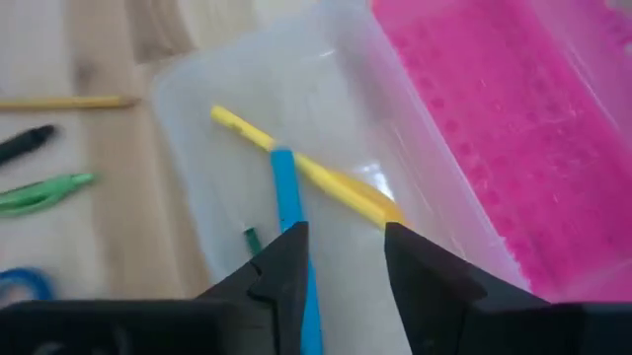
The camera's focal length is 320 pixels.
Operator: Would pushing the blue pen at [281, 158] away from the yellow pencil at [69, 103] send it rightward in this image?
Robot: Yes.
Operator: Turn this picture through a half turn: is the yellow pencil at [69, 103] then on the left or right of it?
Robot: Right.
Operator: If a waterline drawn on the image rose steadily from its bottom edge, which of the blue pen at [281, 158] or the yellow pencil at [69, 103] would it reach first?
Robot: The blue pen.
